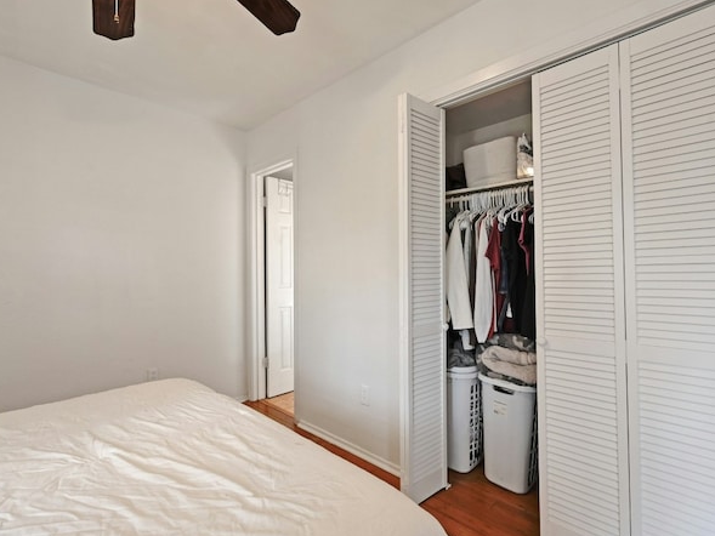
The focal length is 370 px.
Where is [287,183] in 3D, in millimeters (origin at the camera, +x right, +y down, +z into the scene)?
(-701, -836, 3623)

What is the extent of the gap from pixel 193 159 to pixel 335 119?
4.33ft

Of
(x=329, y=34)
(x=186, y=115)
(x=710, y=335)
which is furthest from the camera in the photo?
(x=186, y=115)

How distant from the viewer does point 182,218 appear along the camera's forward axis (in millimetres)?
2983

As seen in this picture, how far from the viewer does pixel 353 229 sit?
248 centimetres

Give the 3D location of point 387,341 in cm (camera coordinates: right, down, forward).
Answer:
(19, 46, 228)

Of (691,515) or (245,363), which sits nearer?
(691,515)

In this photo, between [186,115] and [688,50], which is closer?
[688,50]

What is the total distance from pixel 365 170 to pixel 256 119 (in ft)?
4.53

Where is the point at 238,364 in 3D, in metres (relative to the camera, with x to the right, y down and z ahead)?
(-1.09, 0.88, 3.33)

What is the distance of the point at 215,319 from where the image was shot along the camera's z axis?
3.17m

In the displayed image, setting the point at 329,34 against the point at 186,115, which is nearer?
the point at 329,34

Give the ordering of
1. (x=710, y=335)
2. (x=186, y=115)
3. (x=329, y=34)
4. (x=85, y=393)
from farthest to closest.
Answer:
(x=186, y=115)
(x=85, y=393)
(x=329, y=34)
(x=710, y=335)

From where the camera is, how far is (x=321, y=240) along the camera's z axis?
2.72m

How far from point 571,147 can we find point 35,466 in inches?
87.3

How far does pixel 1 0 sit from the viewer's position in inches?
69.3

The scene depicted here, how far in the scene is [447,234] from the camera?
2354 millimetres

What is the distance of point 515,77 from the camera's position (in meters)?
1.75

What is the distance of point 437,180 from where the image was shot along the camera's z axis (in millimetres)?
2028

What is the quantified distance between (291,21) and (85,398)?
6.07ft

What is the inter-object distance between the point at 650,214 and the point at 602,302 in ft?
1.21

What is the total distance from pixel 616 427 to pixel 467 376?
2.84 ft

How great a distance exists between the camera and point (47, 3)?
5.83 feet
